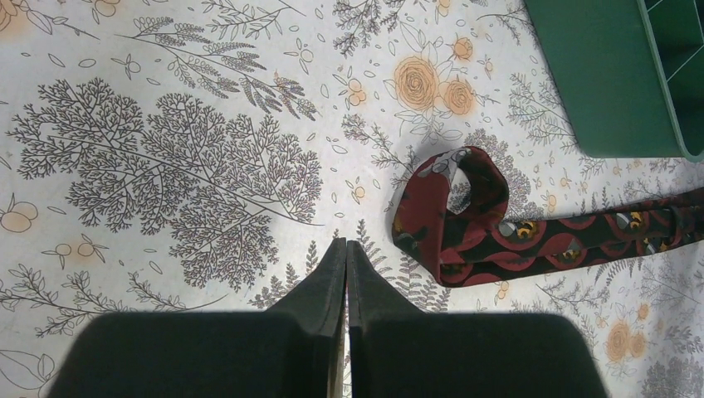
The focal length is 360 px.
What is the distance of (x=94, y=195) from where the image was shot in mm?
178

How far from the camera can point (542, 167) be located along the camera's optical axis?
1.066 feet

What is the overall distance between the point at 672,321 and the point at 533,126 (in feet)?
1.121

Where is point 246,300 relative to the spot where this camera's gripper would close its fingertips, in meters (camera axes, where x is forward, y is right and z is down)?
(0.064, -0.062, 0.040)

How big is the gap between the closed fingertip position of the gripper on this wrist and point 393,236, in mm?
108

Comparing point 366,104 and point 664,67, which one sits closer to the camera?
point 366,104

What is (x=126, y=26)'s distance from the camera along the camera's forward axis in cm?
18.2

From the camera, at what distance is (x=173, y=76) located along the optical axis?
0.631ft

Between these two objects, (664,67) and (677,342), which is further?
(677,342)

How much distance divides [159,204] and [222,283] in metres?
0.056

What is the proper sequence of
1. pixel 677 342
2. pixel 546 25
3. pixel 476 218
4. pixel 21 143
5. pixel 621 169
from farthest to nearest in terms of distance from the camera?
1. pixel 677 342
2. pixel 621 169
3. pixel 546 25
4. pixel 476 218
5. pixel 21 143

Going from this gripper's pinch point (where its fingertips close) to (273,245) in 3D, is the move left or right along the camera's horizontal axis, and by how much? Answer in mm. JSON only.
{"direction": "left", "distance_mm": 47}

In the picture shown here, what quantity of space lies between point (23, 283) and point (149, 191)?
0.225ft

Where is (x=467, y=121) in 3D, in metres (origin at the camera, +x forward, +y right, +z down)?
(0.284, 0.091, -0.065)

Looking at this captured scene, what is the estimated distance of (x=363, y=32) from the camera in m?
0.242

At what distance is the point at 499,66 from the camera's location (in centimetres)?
29.8

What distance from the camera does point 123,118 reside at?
183 millimetres

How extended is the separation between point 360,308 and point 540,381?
51 millimetres

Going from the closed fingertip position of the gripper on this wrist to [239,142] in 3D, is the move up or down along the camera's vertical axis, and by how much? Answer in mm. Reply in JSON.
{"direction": "up", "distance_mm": 54}

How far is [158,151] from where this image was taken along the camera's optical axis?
190 mm

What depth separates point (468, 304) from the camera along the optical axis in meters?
0.291

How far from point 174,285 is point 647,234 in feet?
1.416

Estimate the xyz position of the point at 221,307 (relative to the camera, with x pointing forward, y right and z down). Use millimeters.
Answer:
(207, -77, 61)

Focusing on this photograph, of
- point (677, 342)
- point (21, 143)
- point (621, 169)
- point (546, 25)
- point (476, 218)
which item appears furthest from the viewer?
point (677, 342)

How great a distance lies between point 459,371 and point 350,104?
0.223 meters

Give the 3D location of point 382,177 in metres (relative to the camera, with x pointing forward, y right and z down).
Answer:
(0.252, 0.020, -0.018)

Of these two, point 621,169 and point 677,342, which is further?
point 677,342
